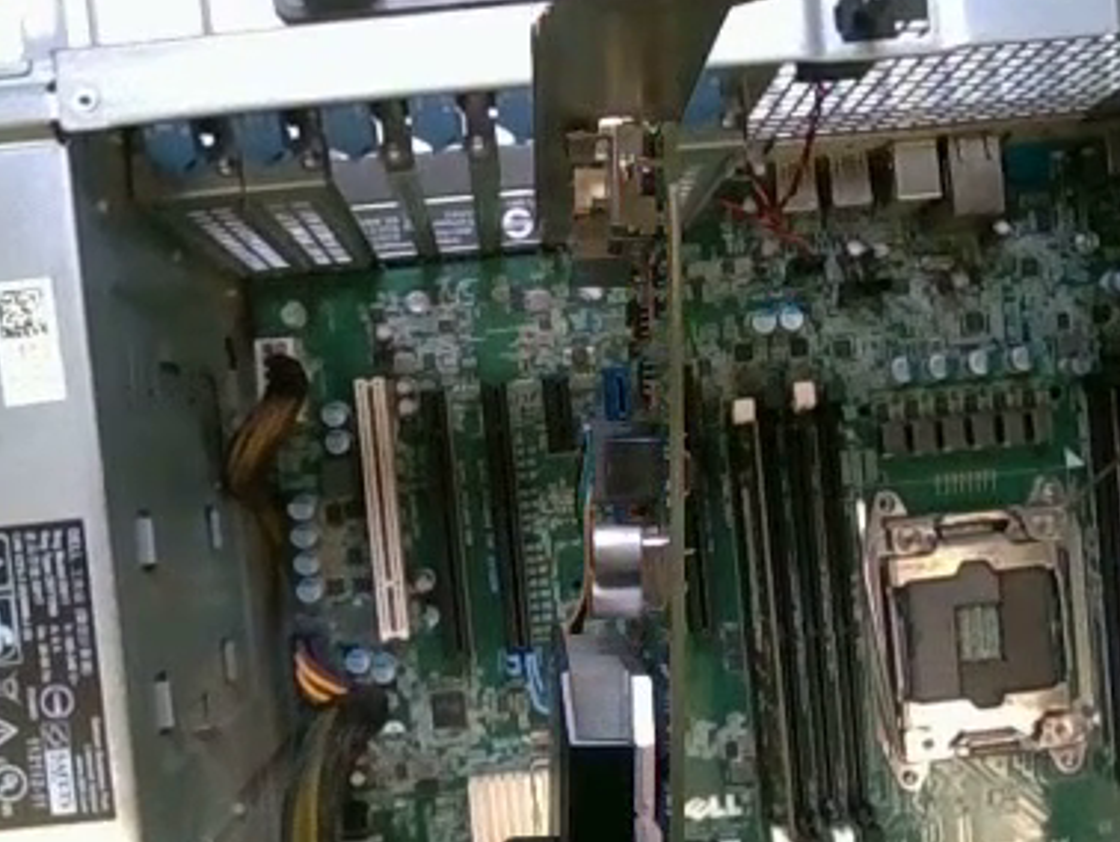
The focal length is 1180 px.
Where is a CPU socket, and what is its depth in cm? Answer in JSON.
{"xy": [982, 621], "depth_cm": 39.6}
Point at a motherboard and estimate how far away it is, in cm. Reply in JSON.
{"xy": [955, 689], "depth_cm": 39.6}
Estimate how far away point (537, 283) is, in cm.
39.0
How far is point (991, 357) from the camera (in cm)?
39.4
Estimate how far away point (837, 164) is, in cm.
37.3
